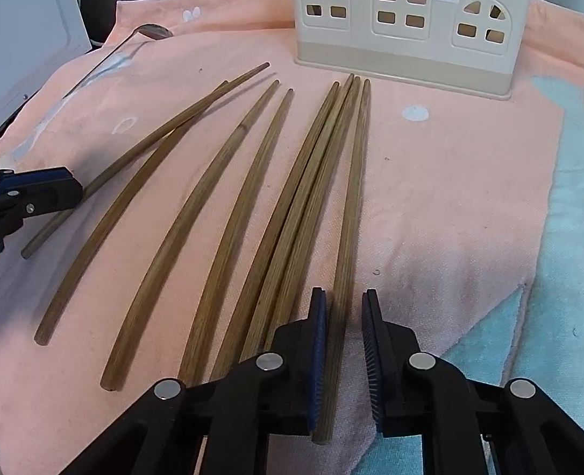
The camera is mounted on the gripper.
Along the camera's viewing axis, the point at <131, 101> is 10.6 inches out.
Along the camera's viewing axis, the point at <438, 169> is 6.6 inches out.
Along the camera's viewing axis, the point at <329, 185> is 6.7 inches out.
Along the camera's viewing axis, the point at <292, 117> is 8.4 inches out.
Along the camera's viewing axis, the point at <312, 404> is 2.8 inches out.
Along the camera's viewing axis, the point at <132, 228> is 6.8 inches out.
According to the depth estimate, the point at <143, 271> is 6.0 inches from the camera.
